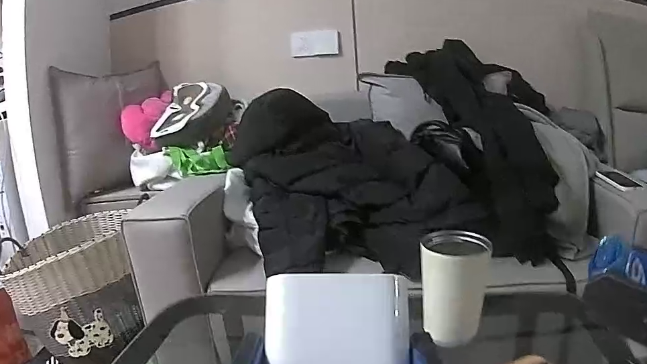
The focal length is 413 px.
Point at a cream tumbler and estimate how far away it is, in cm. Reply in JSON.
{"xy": [453, 288], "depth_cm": 46.0}
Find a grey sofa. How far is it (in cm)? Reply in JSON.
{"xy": [180, 234], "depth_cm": 84.0}
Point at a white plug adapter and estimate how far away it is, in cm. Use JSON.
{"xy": [338, 348], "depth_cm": 11.0}
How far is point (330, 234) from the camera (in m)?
0.95
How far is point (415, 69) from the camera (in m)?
1.16
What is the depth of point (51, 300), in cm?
93.1
